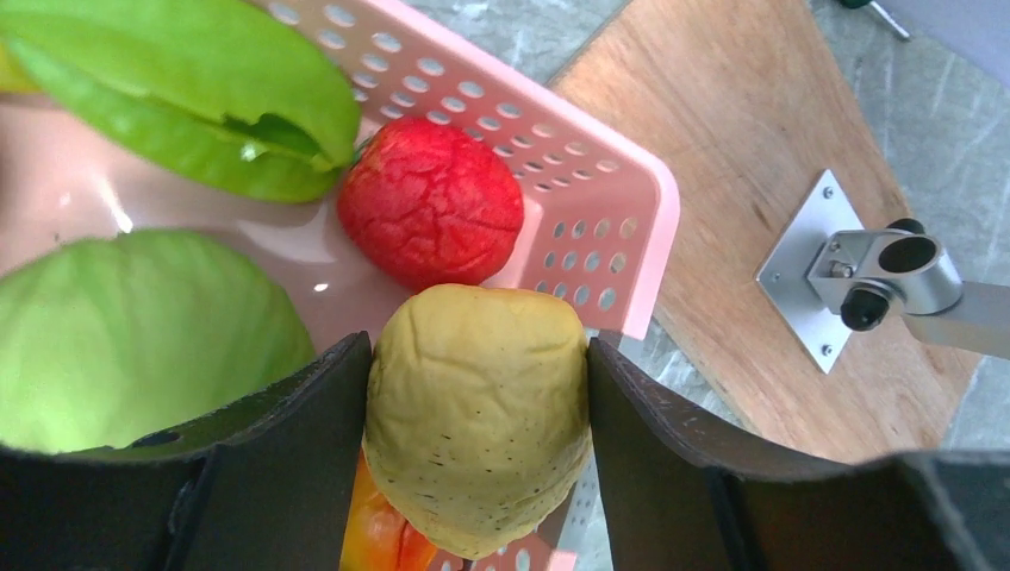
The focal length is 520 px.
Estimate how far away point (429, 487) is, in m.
0.12
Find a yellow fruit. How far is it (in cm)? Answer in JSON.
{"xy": [477, 406], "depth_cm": 12.0}
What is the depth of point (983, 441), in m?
0.49
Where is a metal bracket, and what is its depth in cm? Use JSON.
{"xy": [858, 274], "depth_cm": 30.3}
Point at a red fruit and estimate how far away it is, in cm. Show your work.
Location: (432, 202)
Edge pixels: (358, 160), (509, 256)
Span in the image = sqrt((509 - 358)^2 + (256 - 160)^2) = 179 px
Real span: about 6.2 cm
Distance = focal length * real span / span in the image = 520 * 6.2 / 179 = 18.0 cm
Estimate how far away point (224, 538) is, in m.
0.07
